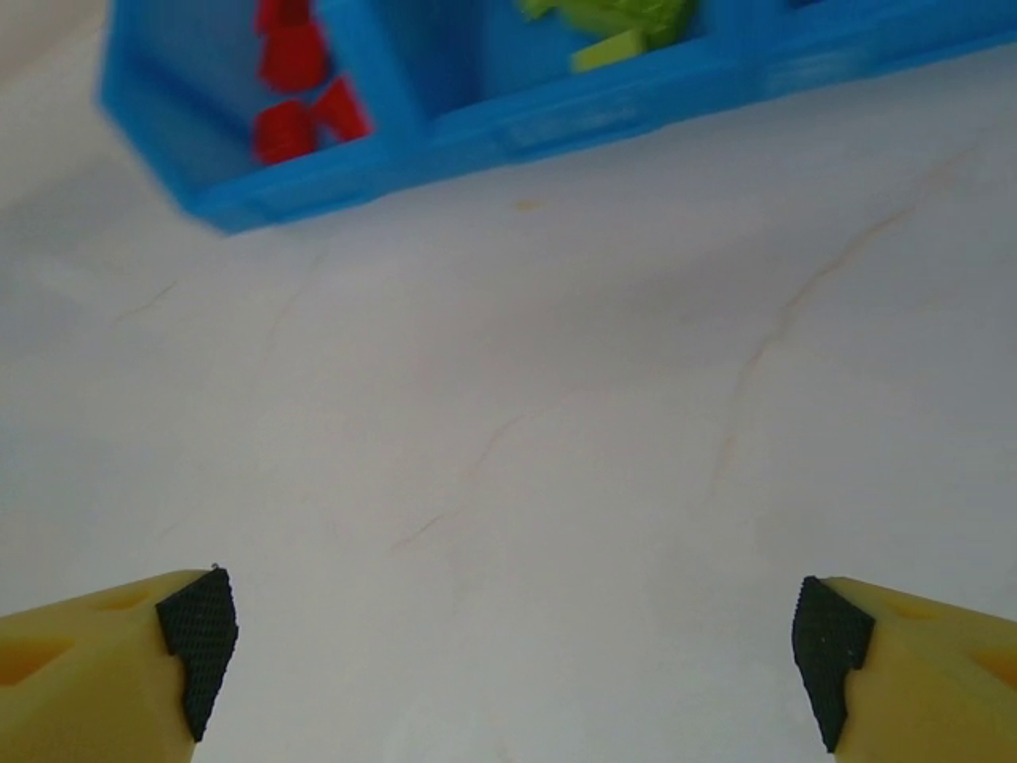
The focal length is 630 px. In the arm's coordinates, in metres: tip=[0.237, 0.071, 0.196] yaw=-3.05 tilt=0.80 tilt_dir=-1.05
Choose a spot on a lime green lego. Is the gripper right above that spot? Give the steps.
Lime green lego: at (623, 46)
Spot straight below the gripper: (686, 564)
Offset right in the picture ≈ -0.009 m
Offset up in the picture ≈ 0.227 m
Picture right, in the arm's axes = (cos(yaw), sin(yaw)) = (cos(-3.05), sin(-3.05)) = (-0.996, -0.091)
Picture up, in the arm's axes = (-sin(yaw), cos(yaw)) = (0.091, -0.996)
Move = offset right × picture right + offset up × picture up = -0.009 × (-0.996, -0.091) + 0.227 × (0.091, -0.996) = (0.030, -0.225) m
Goal = tip + move = (0.237, 0.071) + (0.030, -0.225) = (0.267, -0.154) m
Distance to move = √(0.030² + (-0.225)²) = 0.227 m
Lined up (within 0.02 m)? 0.227 ≥ 0.02, so no
